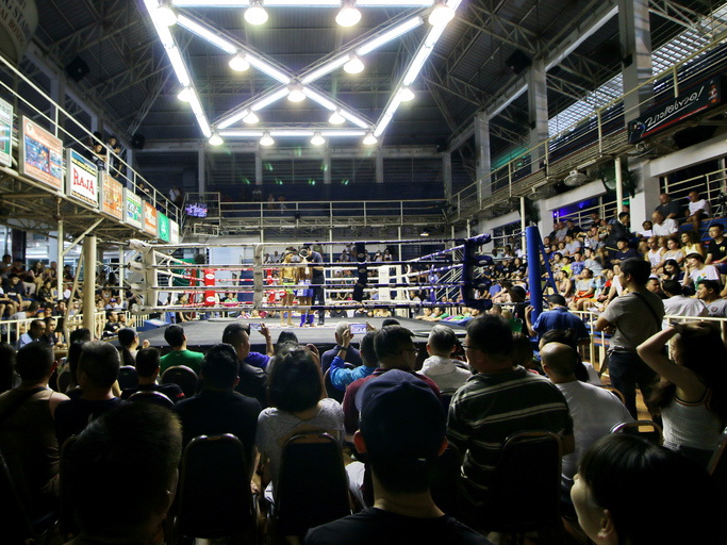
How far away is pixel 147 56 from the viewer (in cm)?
1549

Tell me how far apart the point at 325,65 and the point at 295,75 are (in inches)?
31.8

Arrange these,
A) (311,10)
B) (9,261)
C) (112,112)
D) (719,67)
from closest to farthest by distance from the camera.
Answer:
(719,67) → (9,261) → (311,10) → (112,112)

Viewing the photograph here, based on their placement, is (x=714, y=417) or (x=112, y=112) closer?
(x=714, y=417)

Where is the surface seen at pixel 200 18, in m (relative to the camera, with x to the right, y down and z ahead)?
(-3.13, -4.88, 7.81)

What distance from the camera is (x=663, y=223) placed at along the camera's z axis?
8.93 m

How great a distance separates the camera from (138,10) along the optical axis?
12.3 m

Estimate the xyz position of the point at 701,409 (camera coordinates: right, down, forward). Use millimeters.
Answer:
(1577, 638, 1948)

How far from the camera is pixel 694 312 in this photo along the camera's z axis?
533 centimetres

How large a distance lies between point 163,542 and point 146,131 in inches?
872

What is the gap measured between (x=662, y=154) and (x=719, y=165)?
7.10 feet

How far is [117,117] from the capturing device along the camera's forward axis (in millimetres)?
17295

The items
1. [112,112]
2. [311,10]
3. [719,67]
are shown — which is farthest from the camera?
[112,112]

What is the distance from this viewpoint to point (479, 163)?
17900 mm

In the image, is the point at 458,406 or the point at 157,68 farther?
the point at 157,68

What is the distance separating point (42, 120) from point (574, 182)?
697 inches

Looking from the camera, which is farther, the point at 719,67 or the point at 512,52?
the point at 512,52

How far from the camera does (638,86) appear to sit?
941 centimetres

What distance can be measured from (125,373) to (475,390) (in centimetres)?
317

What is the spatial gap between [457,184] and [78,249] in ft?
63.7

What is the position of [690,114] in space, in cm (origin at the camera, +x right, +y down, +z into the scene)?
(618, -299, 790)

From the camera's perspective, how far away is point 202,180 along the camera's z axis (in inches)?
779

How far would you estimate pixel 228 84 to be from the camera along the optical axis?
56.4 feet
